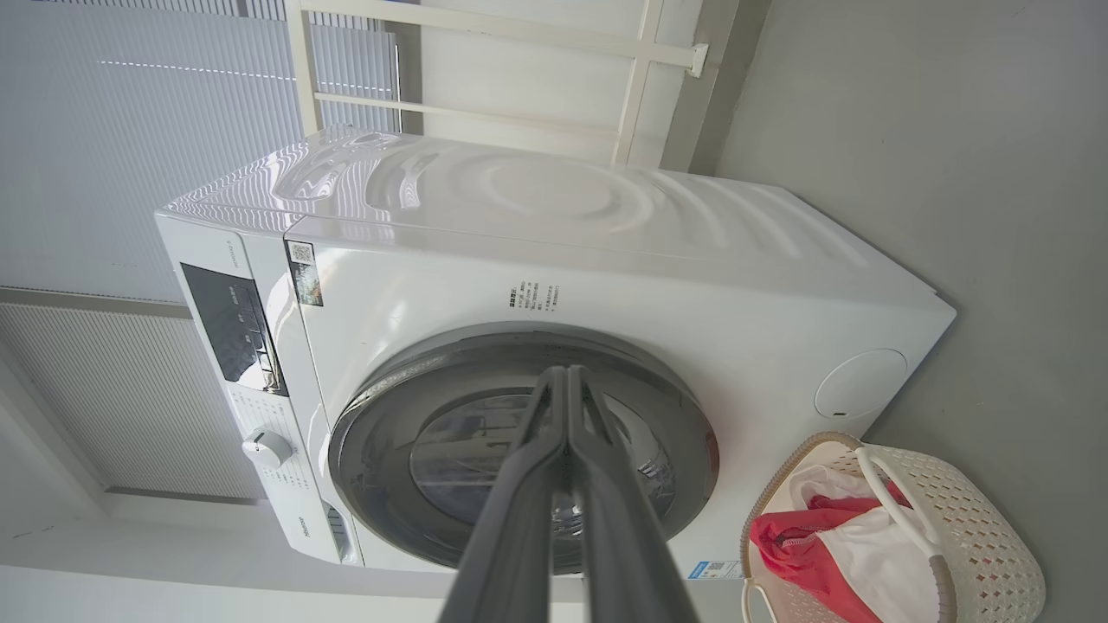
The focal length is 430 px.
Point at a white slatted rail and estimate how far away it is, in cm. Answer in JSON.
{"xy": [640, 48], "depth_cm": 108.5}
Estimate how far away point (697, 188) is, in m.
0.711
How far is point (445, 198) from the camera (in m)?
0.516
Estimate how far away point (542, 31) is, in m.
1.058
